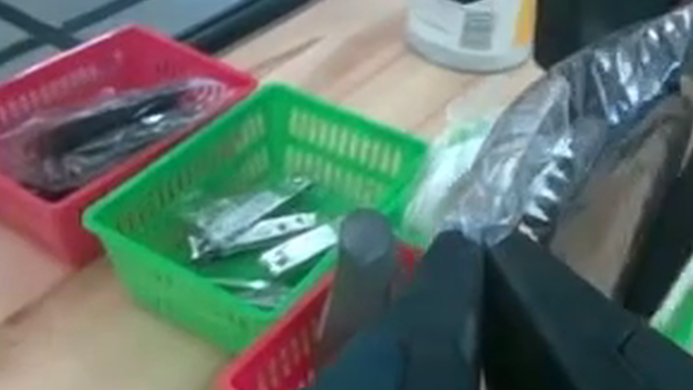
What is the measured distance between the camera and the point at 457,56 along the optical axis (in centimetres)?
59.3

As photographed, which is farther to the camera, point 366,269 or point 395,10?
point 395,10

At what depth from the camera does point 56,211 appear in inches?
15.01

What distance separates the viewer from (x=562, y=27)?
18.0 cm

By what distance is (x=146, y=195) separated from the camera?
40.3 centimetres

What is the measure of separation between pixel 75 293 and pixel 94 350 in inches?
1.58

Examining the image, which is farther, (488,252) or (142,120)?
(142,120)

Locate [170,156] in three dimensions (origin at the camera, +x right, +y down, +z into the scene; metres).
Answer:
(-0.090, -0.021, 0.410)

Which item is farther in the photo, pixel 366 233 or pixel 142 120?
pixel 142 120

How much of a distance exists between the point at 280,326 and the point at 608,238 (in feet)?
0.70

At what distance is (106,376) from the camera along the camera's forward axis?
37.7 cm

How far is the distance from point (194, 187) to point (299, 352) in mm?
131

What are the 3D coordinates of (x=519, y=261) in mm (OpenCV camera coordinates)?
(21, 8, 91)

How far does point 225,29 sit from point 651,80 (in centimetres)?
52.0

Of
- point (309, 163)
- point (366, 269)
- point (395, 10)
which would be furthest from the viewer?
point (395, 10)

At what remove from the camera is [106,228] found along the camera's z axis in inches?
14.43

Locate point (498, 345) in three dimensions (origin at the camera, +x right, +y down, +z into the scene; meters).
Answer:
(0.018, 0.017, 0.090)

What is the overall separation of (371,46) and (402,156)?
0.21 metres

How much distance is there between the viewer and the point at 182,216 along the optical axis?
0.42m

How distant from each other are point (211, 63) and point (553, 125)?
0.39 metres

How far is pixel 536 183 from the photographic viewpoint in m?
0.11

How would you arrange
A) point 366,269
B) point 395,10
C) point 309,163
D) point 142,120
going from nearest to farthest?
point 366,269, point 142,120, point 309,163, point 395,10

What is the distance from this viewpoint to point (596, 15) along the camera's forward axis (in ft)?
0.54
